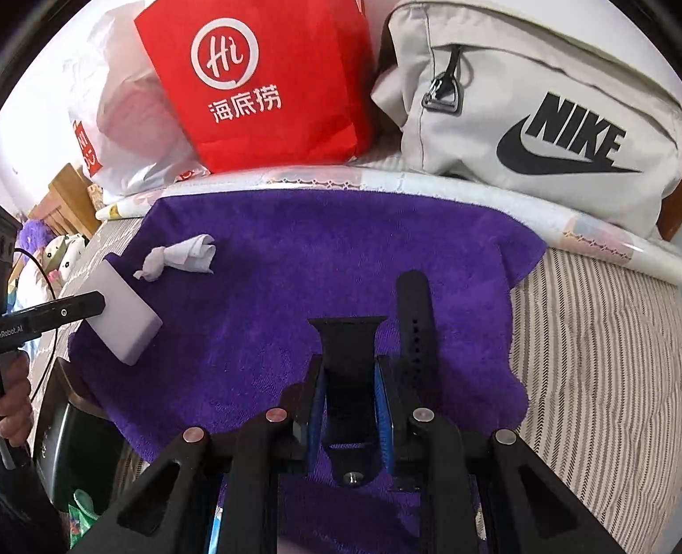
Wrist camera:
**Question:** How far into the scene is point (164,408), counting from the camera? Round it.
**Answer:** 6in

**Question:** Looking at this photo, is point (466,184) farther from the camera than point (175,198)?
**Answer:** No

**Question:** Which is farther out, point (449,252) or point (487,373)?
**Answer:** Point (449,252)

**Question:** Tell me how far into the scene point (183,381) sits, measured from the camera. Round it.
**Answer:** 6in

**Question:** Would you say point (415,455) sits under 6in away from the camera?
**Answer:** Yes

